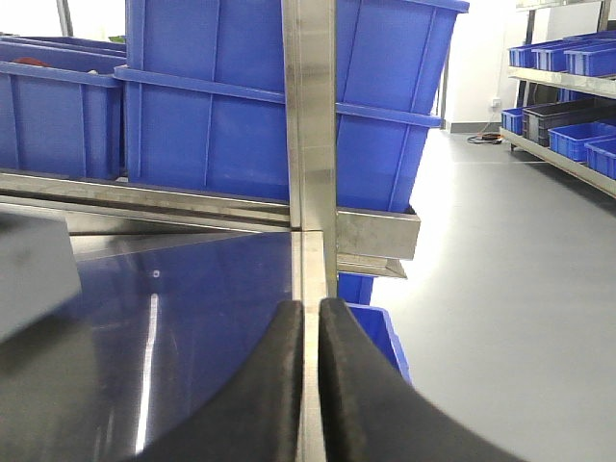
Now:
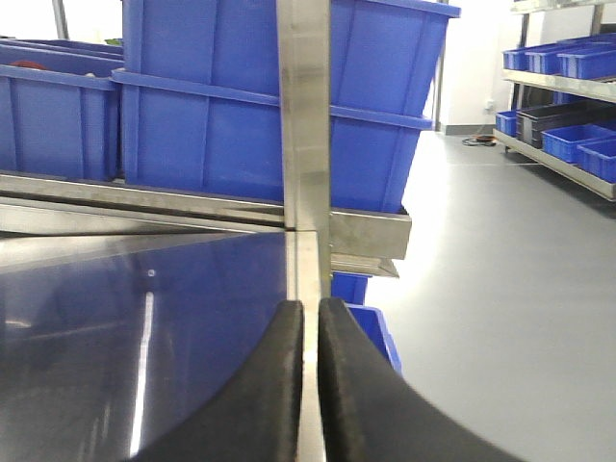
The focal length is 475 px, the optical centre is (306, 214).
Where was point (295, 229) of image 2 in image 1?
[301, 229]
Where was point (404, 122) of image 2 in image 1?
[412, 120]
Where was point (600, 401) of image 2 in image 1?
[608, 402]
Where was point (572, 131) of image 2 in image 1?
[579, 129]
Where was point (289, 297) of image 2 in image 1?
[293, 299]
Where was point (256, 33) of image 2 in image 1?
[261, 29]
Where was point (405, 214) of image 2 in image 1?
[413, 213]
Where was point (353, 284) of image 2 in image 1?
[359, 284]
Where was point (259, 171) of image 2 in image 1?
[264, 170]
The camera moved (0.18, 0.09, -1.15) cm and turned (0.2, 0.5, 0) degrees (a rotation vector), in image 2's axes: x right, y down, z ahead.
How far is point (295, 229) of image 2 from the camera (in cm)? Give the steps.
Same point in image 1: (301, 229)
Lens distortion: small
Without the rotation = (301, 229) rotated by (-0.2, -0.5, 0) degrees = (297, 231)
Disparity in x = 297 - 295 = 2 px, too small to triangulate
Depth ~ 68.1 cm
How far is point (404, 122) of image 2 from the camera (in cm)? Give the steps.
Same point in image 1: (412, 120)
Lens distortion: small
Without the rotation = (412, 120) rotated by (-0.2, -0.5, 0) degrees = (408, 122)
Disparity in x = 408 - 404 = 4 px, too small to triangulate
Depth ~ 71.2 cm
